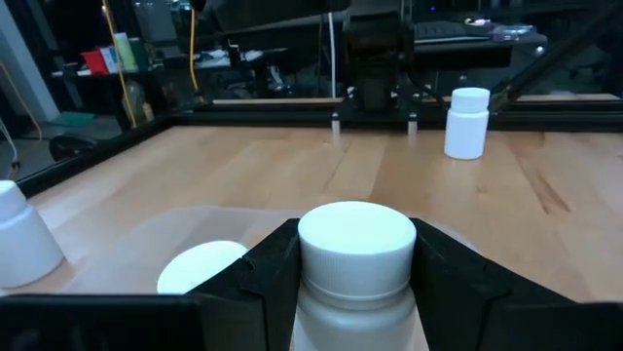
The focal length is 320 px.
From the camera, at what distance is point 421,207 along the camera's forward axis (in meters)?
0.276

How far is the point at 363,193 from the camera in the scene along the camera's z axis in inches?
11.99

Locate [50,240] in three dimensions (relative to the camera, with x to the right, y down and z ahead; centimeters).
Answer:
(-20.3, 4.7, 23.9)

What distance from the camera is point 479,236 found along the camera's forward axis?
0.235 metres

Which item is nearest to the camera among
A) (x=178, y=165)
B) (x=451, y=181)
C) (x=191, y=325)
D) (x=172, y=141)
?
(x=191, y=325)

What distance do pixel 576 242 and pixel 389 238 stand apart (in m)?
0.212

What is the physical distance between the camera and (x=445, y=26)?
78.4 cm

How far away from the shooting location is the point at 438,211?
0.269 metres

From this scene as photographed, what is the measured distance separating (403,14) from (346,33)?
0.073 m

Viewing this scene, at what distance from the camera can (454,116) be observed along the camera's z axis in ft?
1.110

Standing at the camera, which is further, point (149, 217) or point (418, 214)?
point (149, 217)

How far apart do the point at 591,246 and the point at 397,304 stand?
0.210 metres

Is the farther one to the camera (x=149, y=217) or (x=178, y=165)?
(x=178, y=165)

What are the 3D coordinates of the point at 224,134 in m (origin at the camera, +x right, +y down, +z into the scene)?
(-0.144, -0.072, 0.505)

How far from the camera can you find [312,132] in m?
0.477

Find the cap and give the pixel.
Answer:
[356,253]

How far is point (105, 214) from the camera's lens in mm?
311

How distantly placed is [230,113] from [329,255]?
0.506 m
